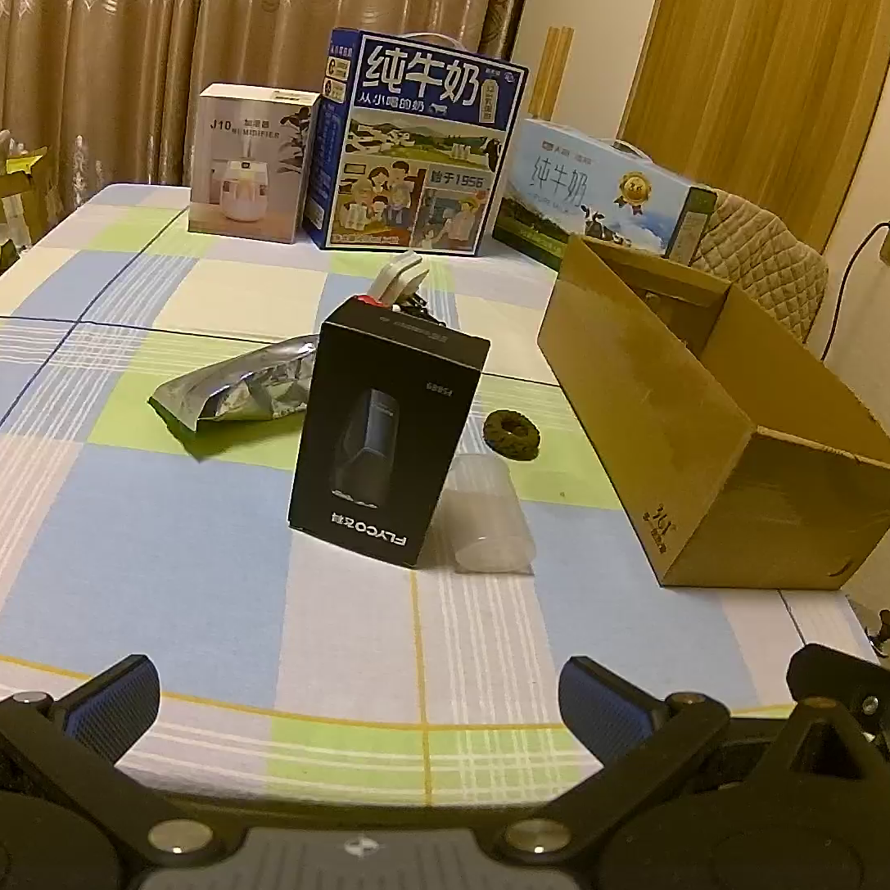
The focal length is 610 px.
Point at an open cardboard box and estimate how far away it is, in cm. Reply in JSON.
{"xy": [729, 452], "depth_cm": 31.2}
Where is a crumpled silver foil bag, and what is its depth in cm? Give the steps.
Location: (237, 387)
Endpoints: (230, 359), (250, 421)
Size in the image = sqrt((250 - 230)**2 + (421 - 359)**2) = 65 px
Actual size ~ 4.6 cm
Distance from the camera = focal length * actual size / size in the image = 610 * 4.6 / 65 = 43.2 cm
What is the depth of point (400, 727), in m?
0.280
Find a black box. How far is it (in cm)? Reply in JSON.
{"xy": [390, 436], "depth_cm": 30.9}
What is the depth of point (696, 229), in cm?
69.1
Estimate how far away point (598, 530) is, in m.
0.410
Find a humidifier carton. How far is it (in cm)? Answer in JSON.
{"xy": [250, 161], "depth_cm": 62.5}
